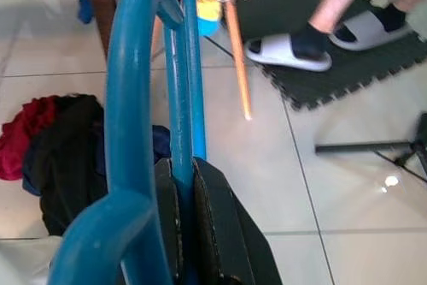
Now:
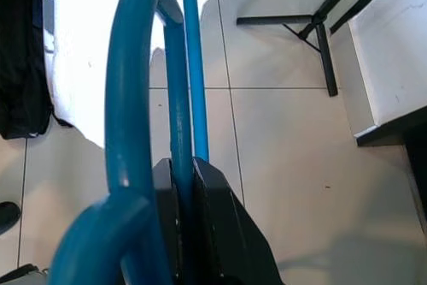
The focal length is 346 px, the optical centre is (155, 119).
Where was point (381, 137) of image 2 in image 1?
out of view
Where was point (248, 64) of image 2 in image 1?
[338, 200]
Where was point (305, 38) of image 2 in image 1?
[403, 165]
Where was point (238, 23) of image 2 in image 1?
[318, 152]
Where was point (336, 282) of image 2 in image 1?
out of view
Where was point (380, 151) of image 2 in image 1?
out of view
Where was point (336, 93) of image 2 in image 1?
out of view
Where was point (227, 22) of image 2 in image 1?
[305, 152]
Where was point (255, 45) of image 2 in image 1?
[343, 176]
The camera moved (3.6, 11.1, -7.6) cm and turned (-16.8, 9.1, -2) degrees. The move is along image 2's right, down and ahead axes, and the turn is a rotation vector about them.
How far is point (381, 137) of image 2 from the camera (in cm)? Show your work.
In image 1: out of view, so can't triangulate
Depth ≈ 91.4 cm
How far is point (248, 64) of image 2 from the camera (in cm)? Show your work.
In image 1: (338, 200)
Lens distortion: small
Corrected for the turn = (338, 200) rotated by (16.8, -9.1, 2) degrees = (268, 100)
Disparity in y = 100 - 64 = 36 px
Pixels from centre = 100 - 119 = -19 px
Depth = (focal length · move down - pixels from centre · move ahead) / disparity = (346 · 11.1 - (-19) · (-7.6)) / 36 = (3840.6 - 144.4) / 36 = 3696.2 / 36 = 102.7 cm
